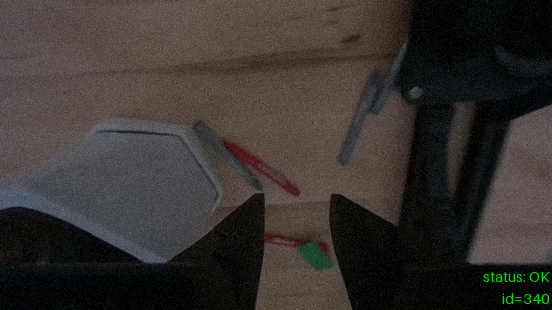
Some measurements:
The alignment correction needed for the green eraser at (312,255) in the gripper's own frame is 1.2 inches right and 5.8 inches down.
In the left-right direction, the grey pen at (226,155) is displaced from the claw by 2.1 inches left.
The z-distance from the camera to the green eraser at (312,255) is 11.8 inches.
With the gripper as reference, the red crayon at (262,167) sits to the left.
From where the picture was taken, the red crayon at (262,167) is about 10.2 inches away.
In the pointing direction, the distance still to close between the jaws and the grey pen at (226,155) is 5.5 inches.
